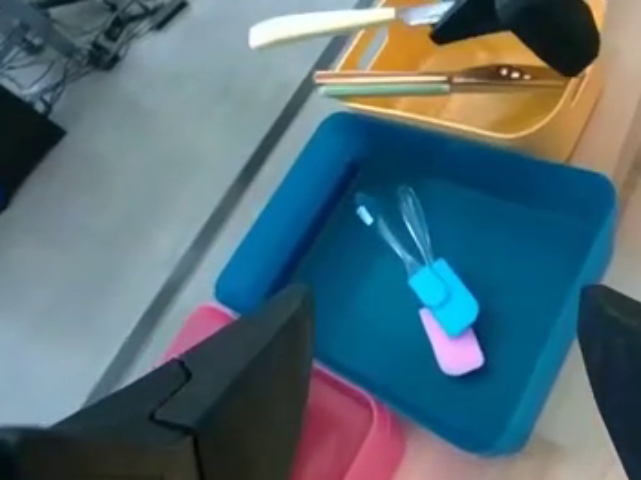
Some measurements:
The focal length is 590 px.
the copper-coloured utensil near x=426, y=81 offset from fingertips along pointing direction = 39.5 cm
